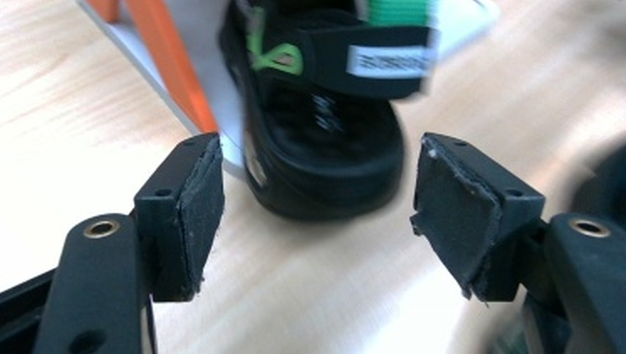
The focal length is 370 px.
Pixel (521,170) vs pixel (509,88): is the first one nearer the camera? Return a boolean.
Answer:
true
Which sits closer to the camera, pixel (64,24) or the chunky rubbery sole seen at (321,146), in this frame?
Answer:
chunky rubbery sole seen at (321,146)
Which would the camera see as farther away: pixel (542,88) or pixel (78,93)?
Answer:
pixel (542,88)
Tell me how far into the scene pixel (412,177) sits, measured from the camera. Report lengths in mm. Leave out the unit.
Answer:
202
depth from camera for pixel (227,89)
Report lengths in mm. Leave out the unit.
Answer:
202
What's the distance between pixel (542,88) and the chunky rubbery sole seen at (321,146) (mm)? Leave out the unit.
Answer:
202
